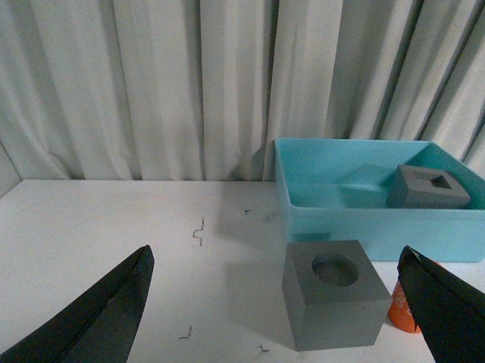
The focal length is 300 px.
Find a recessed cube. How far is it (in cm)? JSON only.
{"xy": [333, 303], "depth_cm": 28.9}
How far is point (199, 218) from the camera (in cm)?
53.6
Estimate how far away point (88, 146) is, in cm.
59.1
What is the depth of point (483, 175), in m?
0.653
